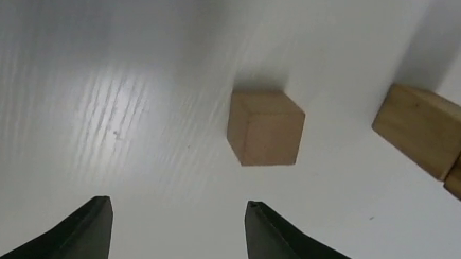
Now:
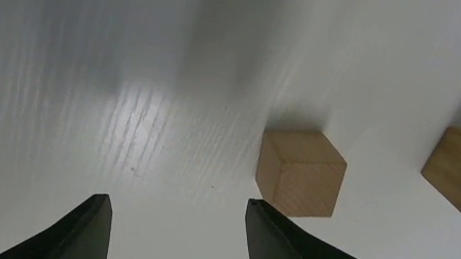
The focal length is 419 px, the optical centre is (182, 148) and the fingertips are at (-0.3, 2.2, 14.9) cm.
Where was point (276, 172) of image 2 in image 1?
[244, 124]
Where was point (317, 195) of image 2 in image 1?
[281, 145]
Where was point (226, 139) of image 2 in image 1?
[199, 100]
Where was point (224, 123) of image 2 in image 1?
[196, 86]
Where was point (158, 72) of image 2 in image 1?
[134, 46]
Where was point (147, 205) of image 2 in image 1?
[130, 167]
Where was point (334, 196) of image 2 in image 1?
[296, 146]
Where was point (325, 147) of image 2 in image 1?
[287, 102]
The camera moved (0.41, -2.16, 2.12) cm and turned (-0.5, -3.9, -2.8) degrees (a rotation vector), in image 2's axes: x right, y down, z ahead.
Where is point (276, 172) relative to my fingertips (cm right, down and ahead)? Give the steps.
Same point in image 1: (244, 124)
Lens distortion: small
Corrected for the turn = (244, 124) rotated by (0.5, 3.9, 2.8) degrees = (275, 124)
Parallax in y = 124 − 172 = -48 px
Pixels from centre = 124 − 148 = -24 px
Depth = (focal length × move down − pixels from centre × move ahead) ÷ parallax = (419 × (-2.16) − (-24) × 2.12) ÷ (-48) = (-905.04 − (-50.88)) ÷ (-48) = -854.16 ÷ (-48) = 17.8 cm
Right of the camera = (x − centre x) × depth ÷ focal length = (276 − 182) × 17.8 ÷ 419 = 4.0 cm
Down from the camera = (y − centre y) × depth ÷ focal length = (172 − 148) × 17.8 ÷ 419 = 1.0 cm
Offset = (right, down, depth) − fingertips = (4.0, 1.0, 17.8) − (-0.3, 2.2, 14.9) = (4.3, -1.2, 2.9) cm
Between the fingers? no
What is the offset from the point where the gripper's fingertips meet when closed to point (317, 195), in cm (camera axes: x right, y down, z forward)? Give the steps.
Same point in image 1: (281, 145)
Lens distortion: small
Corrected for the turn = (281, 145) rotated by (0.5, 3.9, 2.8) degrees = (312, 147)
Parallax in y = 147 − 195 = -48 px
Pixels from centre = 147 − 148 = -1 px
Depth = (focal length × move down − pixels from centre × move ahead) ÷ parallax = (419 × (-2.16) − (-1) × 2.12) ÷ (-48) = (-905.04 − (-2.12)) ÷ (-48) = -902.92 ÷ (-48) = 18.8 cm
Right of the camera = (x − centre x) × depth ÷ focal length = (317 − 182) × 18.8 ÷ 419 = 6.1 cm
Down from the camera = (y − centre y) × depth ÷ focal length = (195 − 148) × 18.8 ÷ 419 = 2.1 cm
Offset = (right, down, depth) − fingertips = (6.1, 2.1, 18.8) − (-0.3, 2.2, 14.9) = (6.4, -0.1, 3.9) cm
Between the fingers? no
